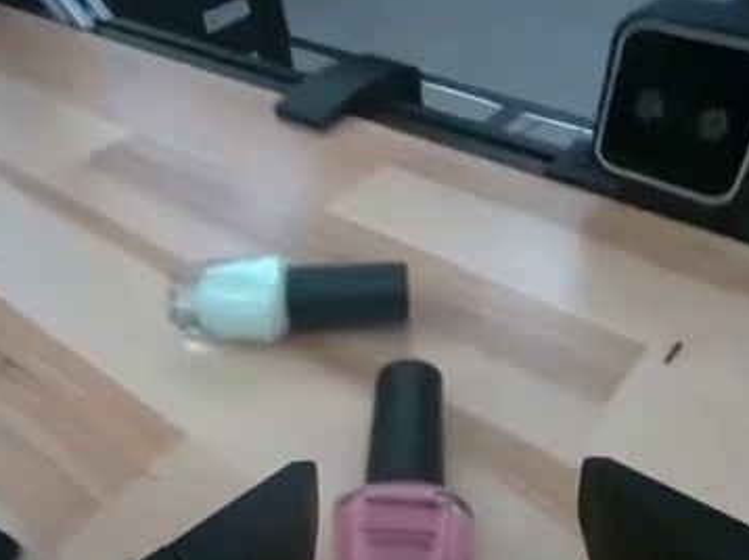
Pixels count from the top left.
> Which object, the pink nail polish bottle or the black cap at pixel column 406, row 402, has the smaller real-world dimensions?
black cap
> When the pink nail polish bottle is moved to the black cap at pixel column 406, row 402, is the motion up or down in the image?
up
